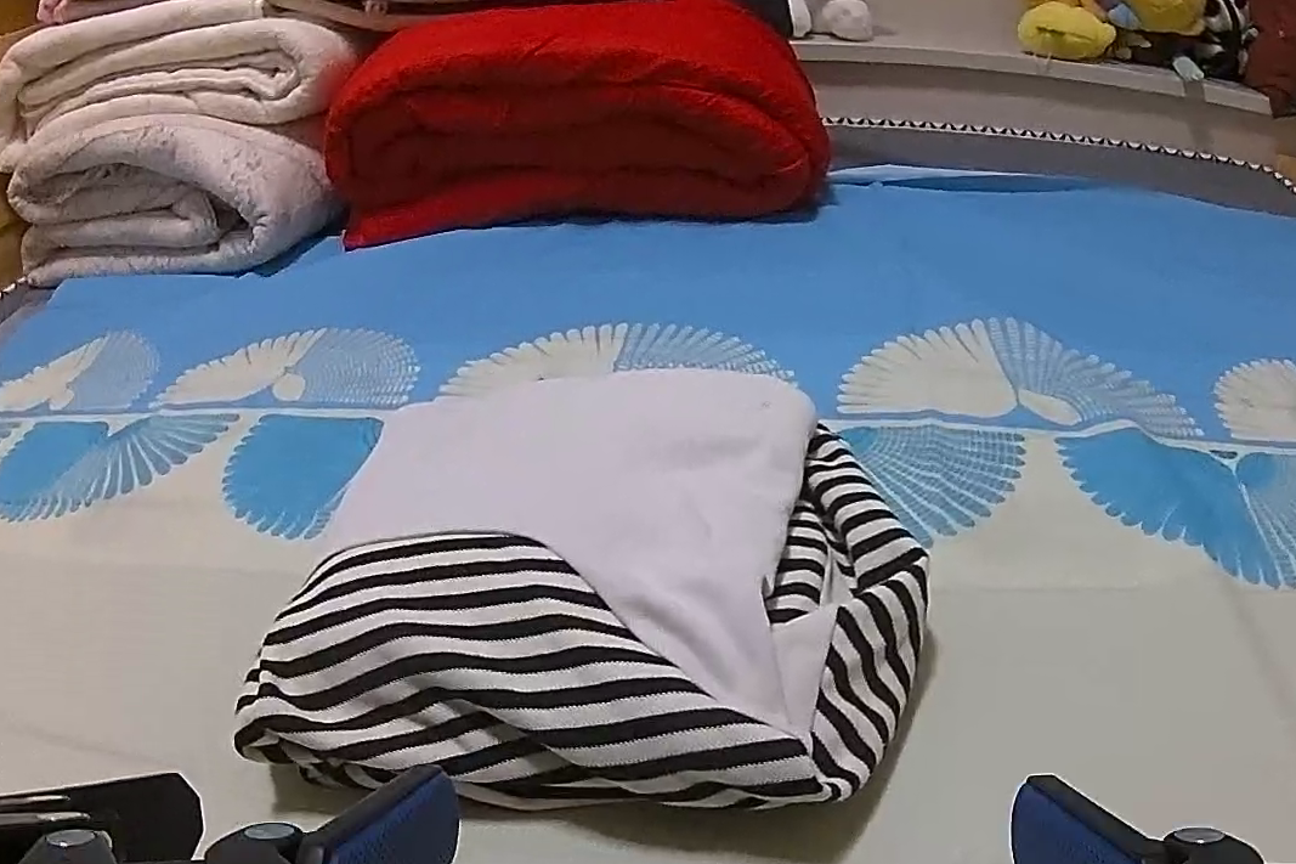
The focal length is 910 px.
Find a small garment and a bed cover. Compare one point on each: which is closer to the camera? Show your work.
Small garment: at (626, 582), depth ≈ 38.7 cm
Bed cover: at (1280, 566), depth ≈ 50.2 cm
Depths: 38.7 < 50.2
Answer: small garment
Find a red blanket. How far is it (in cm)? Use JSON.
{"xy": [680, 106], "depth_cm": 88.4}
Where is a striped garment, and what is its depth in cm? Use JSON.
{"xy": [471, 654], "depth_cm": 36.6}
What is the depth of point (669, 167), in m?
0.95
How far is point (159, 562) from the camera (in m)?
0.54
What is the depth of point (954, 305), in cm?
79.7
